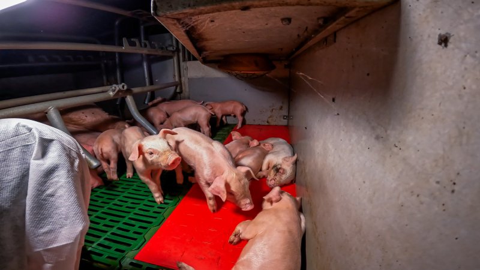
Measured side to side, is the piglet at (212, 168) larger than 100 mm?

Yes.

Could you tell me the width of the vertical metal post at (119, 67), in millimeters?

Around 30 mm, I'd say.

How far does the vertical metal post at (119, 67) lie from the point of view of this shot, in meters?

I'd say 1.723 m.

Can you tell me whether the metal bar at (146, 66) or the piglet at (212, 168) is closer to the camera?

The piglet, by the look of it.

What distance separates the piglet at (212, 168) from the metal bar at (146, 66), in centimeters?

106.2 cm or so.

